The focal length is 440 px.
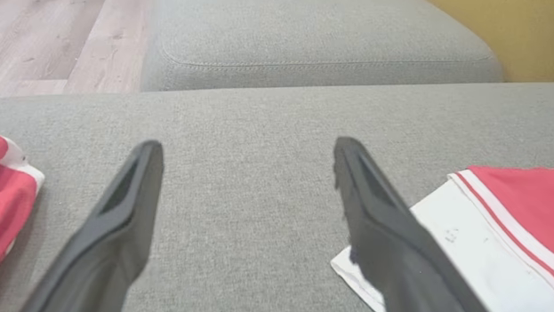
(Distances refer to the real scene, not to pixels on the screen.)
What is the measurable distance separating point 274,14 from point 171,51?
180 millimetres

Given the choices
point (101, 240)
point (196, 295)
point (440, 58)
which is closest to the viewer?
point (101, 240)

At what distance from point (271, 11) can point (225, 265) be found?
523mm

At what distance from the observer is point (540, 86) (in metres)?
0.506

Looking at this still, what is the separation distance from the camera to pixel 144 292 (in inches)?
9.40

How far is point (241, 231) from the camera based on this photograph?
10.91 inches

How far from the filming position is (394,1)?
0.779 meters

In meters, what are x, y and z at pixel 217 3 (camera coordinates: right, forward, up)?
(-0.101, 0.711, 0.260)

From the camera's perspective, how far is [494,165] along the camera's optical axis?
0.351 metres

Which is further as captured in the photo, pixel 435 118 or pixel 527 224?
pixel 435 118

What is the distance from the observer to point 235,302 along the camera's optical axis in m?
0.238

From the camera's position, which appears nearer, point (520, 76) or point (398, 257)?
point (398, 257)

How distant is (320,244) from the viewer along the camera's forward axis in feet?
0.898

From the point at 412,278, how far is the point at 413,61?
0.619 metres

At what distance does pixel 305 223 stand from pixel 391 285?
0.684 ft

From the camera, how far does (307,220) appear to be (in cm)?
28.8

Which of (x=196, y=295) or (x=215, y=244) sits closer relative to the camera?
(x=196, y=295)

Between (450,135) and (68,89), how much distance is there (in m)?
1.061

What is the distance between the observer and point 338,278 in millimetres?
255

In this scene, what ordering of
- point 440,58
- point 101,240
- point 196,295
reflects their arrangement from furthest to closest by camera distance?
point 440,58 > point 196,295 > point 101,240

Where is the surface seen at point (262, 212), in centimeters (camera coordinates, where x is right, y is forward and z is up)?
(-1.0, 29.1, -3.7)

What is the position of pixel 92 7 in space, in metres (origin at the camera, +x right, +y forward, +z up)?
(-0.771, 1.716, 0.621)

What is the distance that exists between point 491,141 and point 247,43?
356 millimetres
